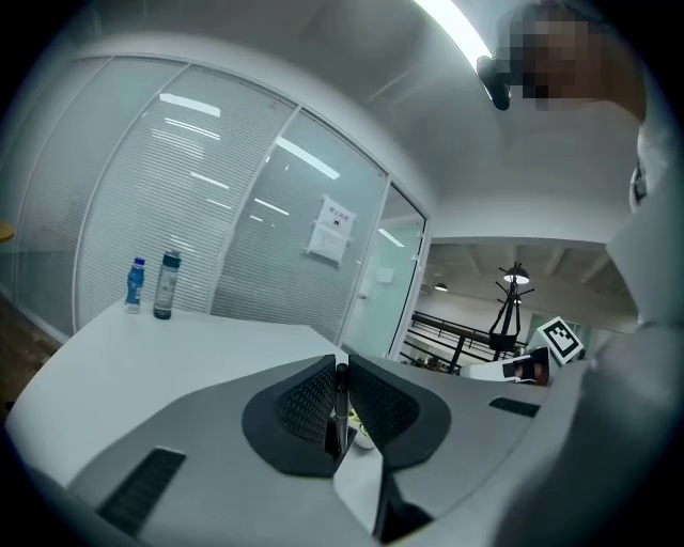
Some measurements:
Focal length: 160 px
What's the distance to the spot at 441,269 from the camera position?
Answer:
5006 millimetres
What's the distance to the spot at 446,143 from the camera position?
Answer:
1750 millimetres
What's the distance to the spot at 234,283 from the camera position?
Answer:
940 millimetres
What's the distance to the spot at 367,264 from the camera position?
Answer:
1534 millimetres
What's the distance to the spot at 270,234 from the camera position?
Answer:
1040 millimetres
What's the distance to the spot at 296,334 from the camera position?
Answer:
819 millimetres
